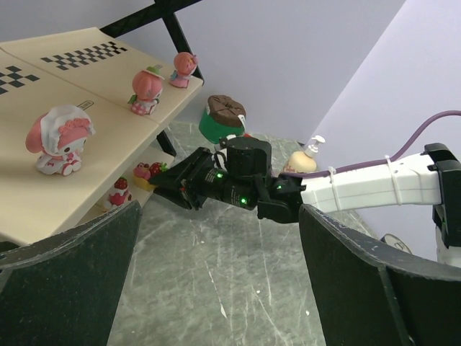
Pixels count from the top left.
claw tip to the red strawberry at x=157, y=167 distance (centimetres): 43.3
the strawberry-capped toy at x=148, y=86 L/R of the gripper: left
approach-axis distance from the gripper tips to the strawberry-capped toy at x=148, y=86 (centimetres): 23.1
